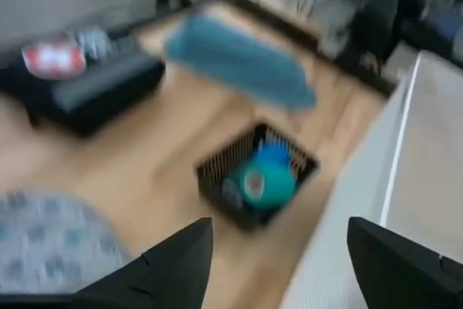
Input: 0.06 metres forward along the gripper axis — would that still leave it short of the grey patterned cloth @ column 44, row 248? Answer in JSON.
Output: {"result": true}
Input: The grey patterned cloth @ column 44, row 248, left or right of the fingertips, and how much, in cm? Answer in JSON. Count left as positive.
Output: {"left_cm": 17.7}
